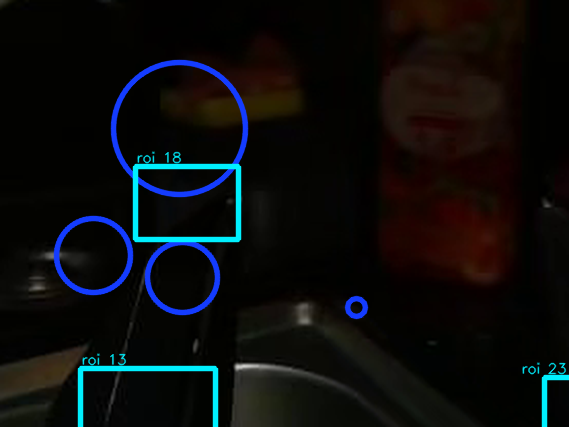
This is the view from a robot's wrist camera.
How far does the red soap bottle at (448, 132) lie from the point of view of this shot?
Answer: 50.8 centimetres
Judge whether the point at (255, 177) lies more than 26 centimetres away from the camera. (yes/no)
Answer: Yes
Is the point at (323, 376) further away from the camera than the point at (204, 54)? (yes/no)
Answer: No
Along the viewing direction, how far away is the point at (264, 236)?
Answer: 56.4 centimetres
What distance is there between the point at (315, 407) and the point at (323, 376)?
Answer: 1.8 centimetres
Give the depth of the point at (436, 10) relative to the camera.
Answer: 49.1 centimetres
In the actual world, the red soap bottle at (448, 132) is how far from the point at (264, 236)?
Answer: 14.3 centimetres
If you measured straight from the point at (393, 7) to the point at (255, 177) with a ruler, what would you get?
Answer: 14.1 centimetres
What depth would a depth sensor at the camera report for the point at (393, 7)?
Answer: 50.5 centimetres
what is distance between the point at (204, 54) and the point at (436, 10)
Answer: 17.6 centimetres
